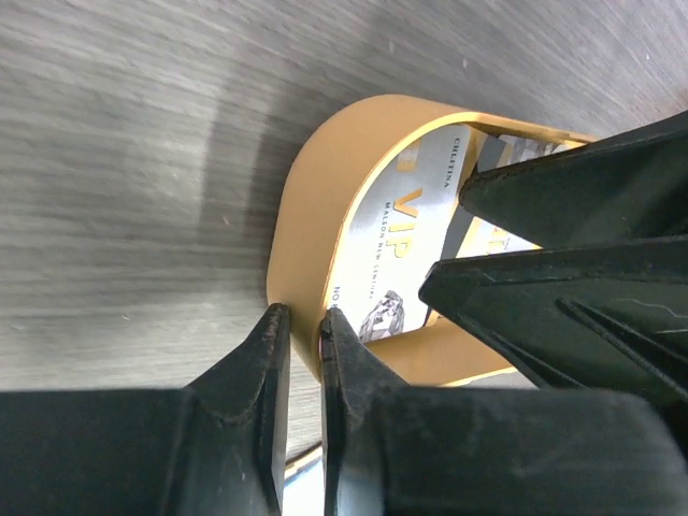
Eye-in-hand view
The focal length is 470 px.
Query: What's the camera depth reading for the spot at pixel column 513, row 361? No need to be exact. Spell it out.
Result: one hundred twenty-nine millimetres
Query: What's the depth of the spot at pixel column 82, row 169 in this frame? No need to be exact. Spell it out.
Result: one hundred fifteen millimetres
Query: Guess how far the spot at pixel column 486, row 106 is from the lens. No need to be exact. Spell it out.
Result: two hundred twelve millimetres
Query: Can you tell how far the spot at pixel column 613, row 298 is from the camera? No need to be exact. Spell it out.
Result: one hundred ten millimetres
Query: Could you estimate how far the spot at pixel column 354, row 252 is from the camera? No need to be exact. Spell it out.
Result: one hundred sixty-two millimetres
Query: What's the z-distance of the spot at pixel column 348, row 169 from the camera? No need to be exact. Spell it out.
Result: one hundred twenty-five millimetres
